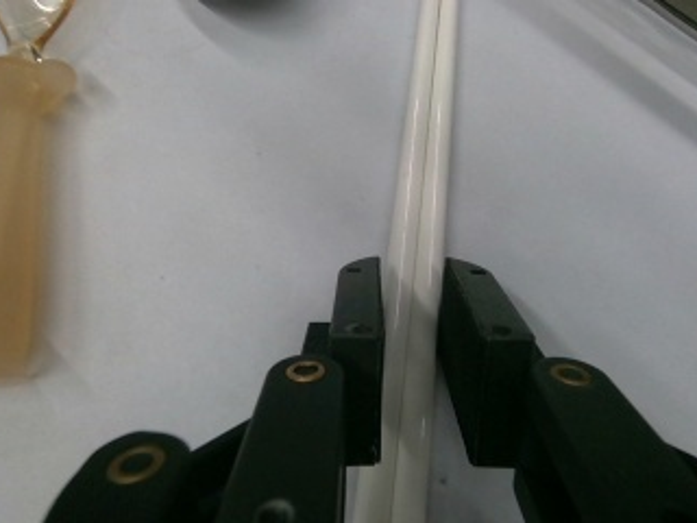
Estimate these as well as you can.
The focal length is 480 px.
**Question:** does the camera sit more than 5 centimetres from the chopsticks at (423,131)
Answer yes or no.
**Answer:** Yes

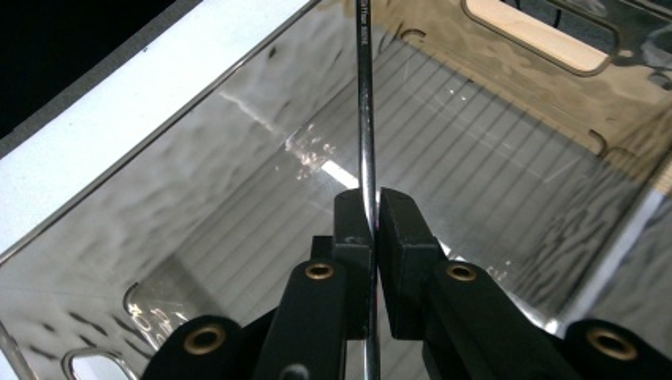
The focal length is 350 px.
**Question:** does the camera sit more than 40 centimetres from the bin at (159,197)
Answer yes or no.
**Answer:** No

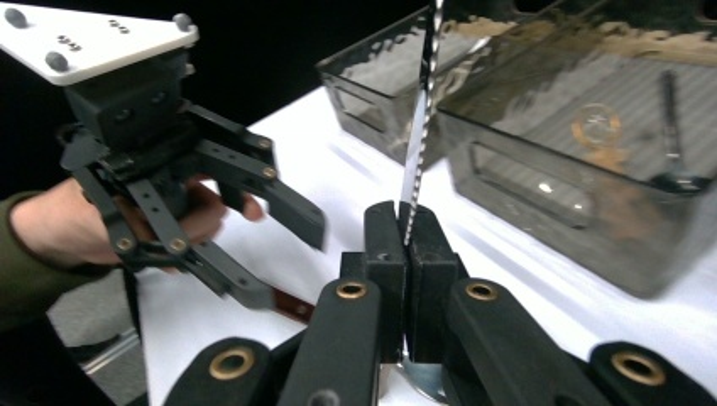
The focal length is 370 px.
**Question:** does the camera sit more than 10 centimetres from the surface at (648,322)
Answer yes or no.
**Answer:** Yes

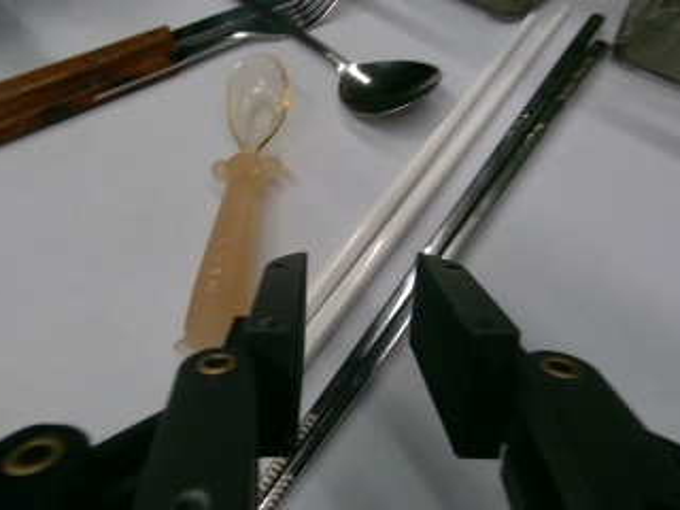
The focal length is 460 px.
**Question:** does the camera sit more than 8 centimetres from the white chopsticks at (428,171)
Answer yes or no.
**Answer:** Yes

